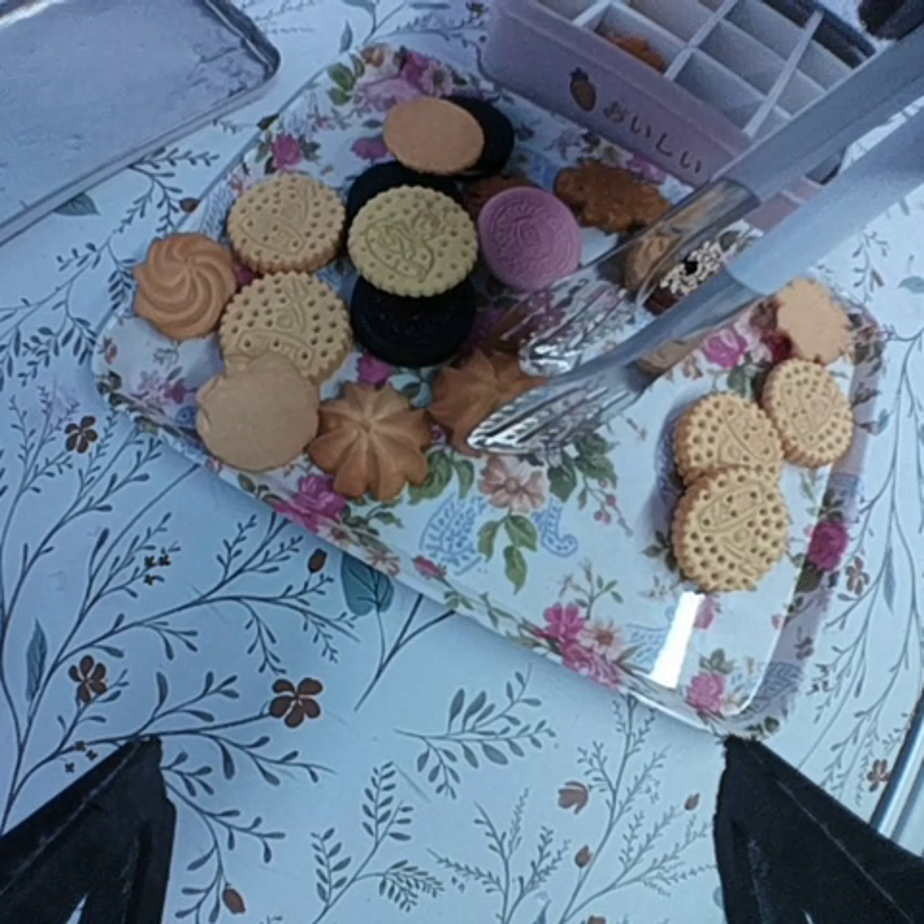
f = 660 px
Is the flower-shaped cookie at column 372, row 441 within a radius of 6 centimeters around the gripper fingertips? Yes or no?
No.
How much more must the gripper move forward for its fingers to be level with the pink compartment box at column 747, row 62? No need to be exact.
27 centimeters.
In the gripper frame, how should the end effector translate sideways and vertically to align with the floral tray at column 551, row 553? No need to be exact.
4 centimeters right and 4 centimeters down.
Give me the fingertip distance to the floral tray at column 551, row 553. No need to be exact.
14 centimeters.
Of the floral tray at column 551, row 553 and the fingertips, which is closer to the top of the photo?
The floral tray at column 551, row 553.
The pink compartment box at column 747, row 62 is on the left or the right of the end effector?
Right.
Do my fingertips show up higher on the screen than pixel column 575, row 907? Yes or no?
Yes.
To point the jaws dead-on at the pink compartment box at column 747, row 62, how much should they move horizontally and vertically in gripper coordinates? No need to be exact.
16 centimeters right and 15 centimeters up.
